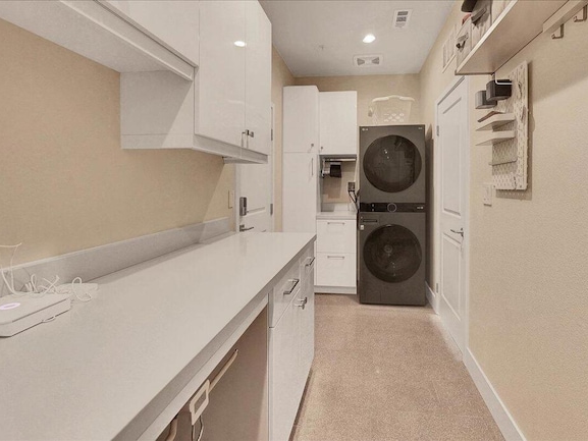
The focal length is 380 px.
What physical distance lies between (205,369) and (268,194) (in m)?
2.88

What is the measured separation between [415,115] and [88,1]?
4290 mm

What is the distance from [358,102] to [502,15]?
354cm

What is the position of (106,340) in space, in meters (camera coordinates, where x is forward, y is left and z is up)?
(0.75, 0.37, -0.24)

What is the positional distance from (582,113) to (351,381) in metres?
1.88

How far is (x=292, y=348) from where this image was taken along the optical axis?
5.44 feet

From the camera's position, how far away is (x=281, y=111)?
4214 mm

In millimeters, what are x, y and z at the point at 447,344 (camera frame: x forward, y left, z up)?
(2906, -1207, -975)

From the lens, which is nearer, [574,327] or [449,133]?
[574,327]

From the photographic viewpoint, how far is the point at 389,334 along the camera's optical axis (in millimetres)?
3120

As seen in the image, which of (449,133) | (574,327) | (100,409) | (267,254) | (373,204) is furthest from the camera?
(373,204)

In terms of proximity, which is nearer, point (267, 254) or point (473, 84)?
point (267, 254)

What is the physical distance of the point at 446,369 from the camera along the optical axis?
8.21ft

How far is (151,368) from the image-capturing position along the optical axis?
0.63m

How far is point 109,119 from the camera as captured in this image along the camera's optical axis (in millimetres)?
1406

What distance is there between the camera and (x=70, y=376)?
60 cm

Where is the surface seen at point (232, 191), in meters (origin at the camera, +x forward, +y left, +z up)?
(2.67, 0.43, 0.20)

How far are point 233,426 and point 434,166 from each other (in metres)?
3.15

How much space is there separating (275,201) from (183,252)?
2.18 metres

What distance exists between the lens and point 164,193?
1773 millimetres

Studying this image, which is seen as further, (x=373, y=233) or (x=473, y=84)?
(x=373, y=233)

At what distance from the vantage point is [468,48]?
1.73m

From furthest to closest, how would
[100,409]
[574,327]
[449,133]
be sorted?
[449,133], [574,327], [100,409]
